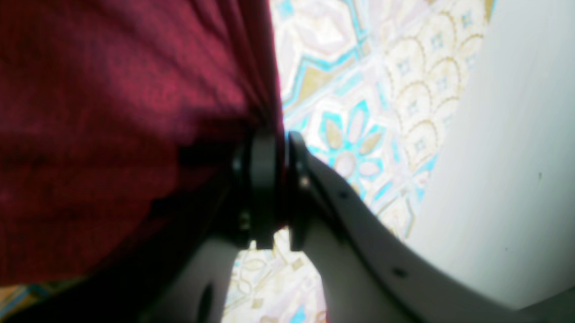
in the picture how much farther away point <485, 122> is than point <289, 42>
[A] 17 cm [B] 10 cm
Answer: B
Give me the depth of point <550, 41>.
[A] 12 cm [B] 25 cm [C] 100 cm [D] 50 cm
Answer: B
Camera distance of point <202, 58>?
[A] 88 cm [B] 43 cm [C] 21 cm [D] 11 cm
Answer: D
Along the viewing direction, how far away is point <127, 52>?
[A] 9 cm [B] 5 cm [C] 1 cm [D] 2 cm
Answer: A
Compared with point <324, 145>, is point <55, 73> closer to the camera?
[A] No [B] Yes
Answer: B
How far does point <550, 41> sit from point <485, 122>?
[A] 5 cm [B] 10 cm
Answer: B
